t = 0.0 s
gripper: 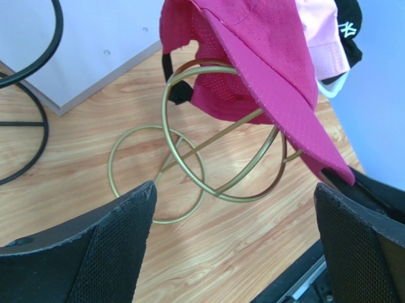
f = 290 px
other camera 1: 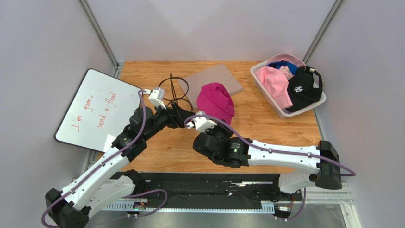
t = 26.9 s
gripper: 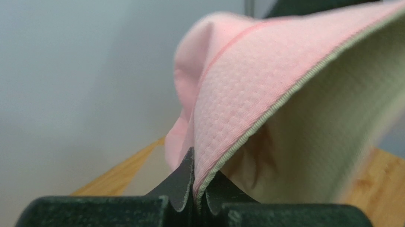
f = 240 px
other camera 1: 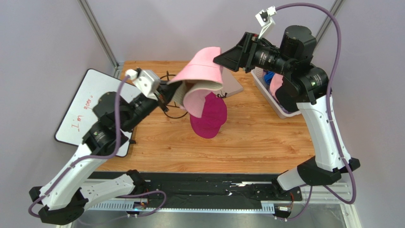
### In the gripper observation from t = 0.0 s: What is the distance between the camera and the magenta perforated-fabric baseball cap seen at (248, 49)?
The magenta perforated-fabric baseball cap seen at (248, 49) lies at roughly 0.207 m from the camera.

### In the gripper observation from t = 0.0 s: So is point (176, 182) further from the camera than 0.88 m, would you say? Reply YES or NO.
NO

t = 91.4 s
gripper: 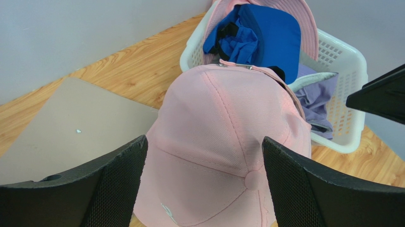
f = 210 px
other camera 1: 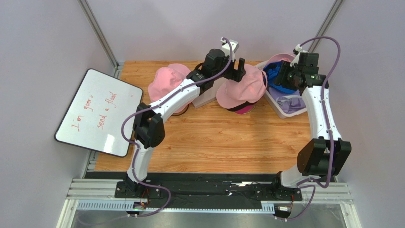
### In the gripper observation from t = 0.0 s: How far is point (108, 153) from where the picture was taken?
Point (108, 153) has a depth from the camera of 0.393 m.

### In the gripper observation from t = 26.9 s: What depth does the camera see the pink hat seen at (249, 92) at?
The pink hat seen at (249, 92) has a depth from the camera of 0.101 m.

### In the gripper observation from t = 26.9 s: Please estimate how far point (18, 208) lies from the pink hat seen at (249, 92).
In the real scene, point (18, 208) and the pink hat seen at (249, 92) are separated by 0.802 m, point to point.

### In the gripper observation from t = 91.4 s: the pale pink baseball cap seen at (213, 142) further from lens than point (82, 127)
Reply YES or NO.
NO

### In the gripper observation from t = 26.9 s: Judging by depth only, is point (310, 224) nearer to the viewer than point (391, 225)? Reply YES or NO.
YES

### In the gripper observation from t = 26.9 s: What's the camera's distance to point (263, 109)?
The depth of point (263, 109) is 0.091 m.

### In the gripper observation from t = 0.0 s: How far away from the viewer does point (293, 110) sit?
Measured from the camera, point (293, 110) is 0.205 m away.

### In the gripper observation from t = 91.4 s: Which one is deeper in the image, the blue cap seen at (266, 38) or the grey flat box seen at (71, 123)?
Given the grey flat box seen at (71, 123) and the blue cap seen at (266, 38), the farther one from the lens is the blue cap.

